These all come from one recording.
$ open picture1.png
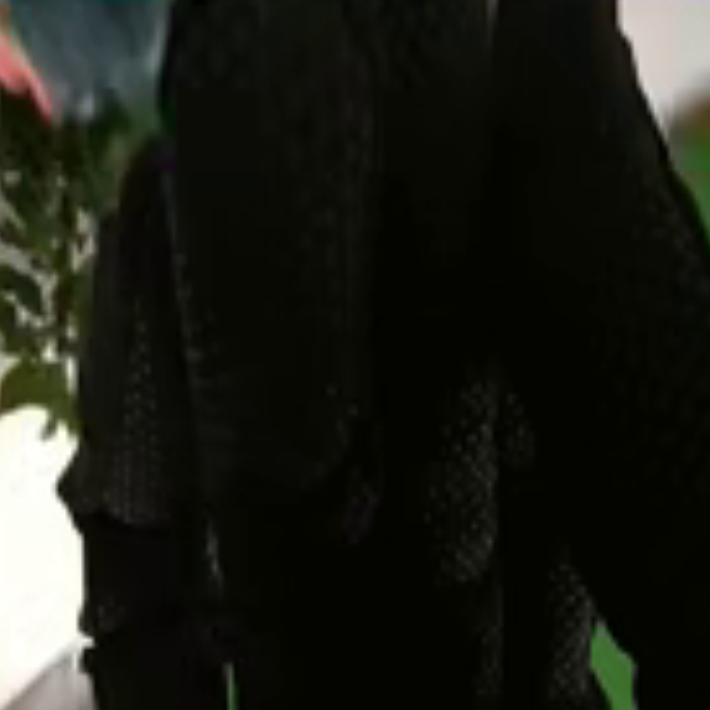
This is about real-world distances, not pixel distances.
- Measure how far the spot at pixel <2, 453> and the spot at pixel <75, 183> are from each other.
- 2.8 feet
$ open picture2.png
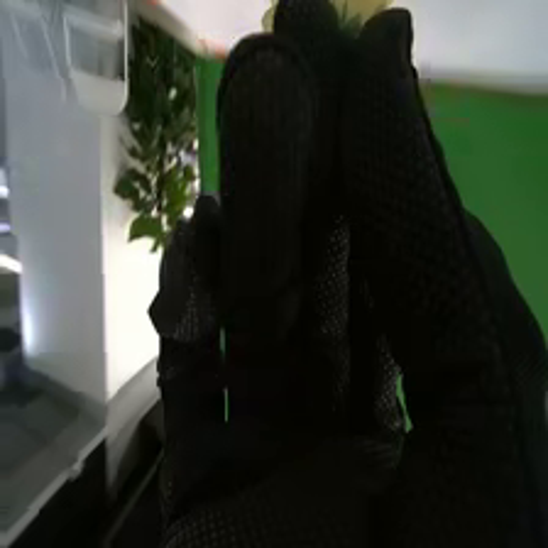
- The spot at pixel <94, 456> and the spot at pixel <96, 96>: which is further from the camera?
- the spot at pixel <94, 456>
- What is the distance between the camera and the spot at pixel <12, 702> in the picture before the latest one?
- 10.0 feet
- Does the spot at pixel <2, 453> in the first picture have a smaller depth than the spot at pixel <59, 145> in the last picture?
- nope
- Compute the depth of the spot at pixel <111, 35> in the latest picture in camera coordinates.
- 7.2 feet
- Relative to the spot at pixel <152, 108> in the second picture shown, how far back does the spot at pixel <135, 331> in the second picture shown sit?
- 1.7 feet
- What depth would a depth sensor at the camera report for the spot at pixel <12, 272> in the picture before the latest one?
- 8.8 feet
